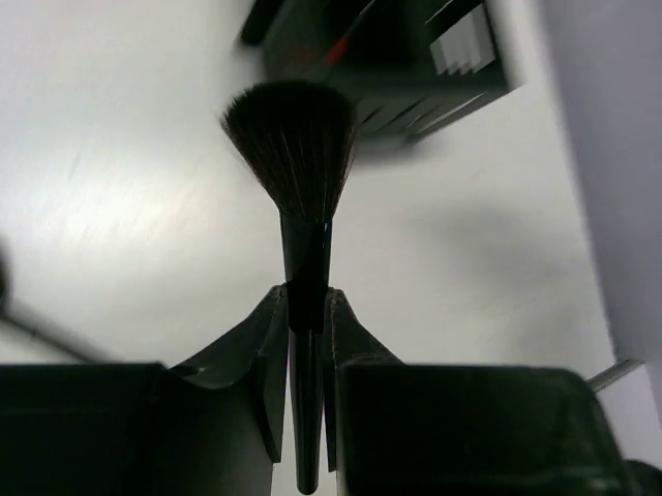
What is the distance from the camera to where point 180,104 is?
35.8cm

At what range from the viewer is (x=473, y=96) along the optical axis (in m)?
0.335

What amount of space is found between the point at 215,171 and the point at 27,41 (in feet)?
0.554

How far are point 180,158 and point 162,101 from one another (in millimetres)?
52

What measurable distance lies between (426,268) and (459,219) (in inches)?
3.23

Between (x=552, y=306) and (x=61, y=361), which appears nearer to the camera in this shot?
(x=61, y=361)

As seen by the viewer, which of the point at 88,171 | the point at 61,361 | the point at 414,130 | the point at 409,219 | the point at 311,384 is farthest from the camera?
the point at 409,219

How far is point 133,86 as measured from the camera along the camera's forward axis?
1.122 feet

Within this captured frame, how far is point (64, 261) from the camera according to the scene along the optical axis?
0.301 metres

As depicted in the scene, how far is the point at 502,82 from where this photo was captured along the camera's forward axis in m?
0.340

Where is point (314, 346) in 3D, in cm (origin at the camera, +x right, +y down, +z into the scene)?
(-0.3, 3.2, 13.6)

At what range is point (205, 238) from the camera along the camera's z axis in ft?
1.150

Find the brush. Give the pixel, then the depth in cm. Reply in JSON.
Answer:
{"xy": [295, 145], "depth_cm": 10.7}

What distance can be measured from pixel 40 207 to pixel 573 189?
660 millimetres

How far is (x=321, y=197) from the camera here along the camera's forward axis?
117 mm

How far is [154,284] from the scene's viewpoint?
32.7 cm

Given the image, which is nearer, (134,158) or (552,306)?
(134,158)

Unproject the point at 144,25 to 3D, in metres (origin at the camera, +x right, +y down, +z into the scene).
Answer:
(-0.157, -0.200, 0.354)
